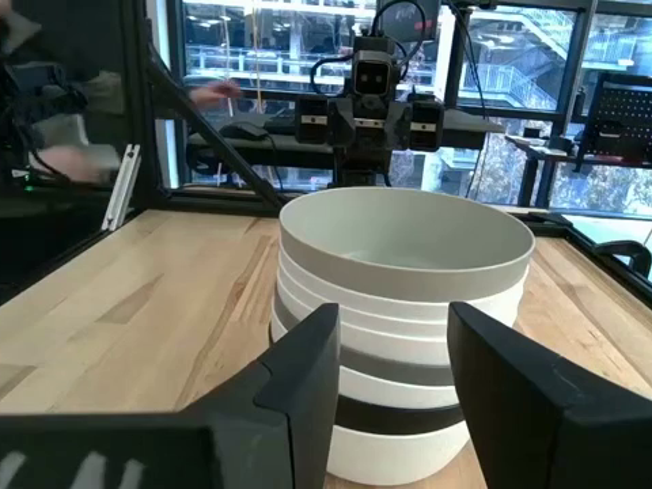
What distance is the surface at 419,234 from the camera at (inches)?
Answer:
That's 13 in.
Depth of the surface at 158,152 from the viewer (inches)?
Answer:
About 29 in from the camera.
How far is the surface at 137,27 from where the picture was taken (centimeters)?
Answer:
Close to 67 cm.
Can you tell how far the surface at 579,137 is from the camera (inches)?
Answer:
Roughly 90 in from the viewpoint.
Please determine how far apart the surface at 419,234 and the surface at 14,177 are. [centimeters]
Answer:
About 75 cm.
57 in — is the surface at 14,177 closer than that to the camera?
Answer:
yes
